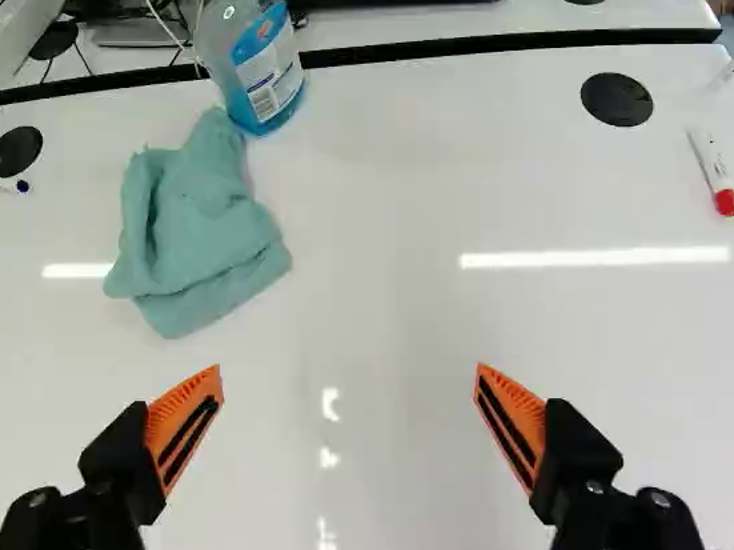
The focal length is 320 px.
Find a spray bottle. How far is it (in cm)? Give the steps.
Position in the image: (255, 53)
Endpoints: (199, 59), (293, 37)
Size in pixels = √((293 − 199)² + (59 − 37)²) = 97 px
Real size ≈ 10.9 cm
Distance = focal length × real size / size in pixels = 320 × 10.9 / 97 = 36.0 cm
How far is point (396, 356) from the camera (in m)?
0.330
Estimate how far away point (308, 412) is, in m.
0.319
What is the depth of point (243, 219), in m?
0.345
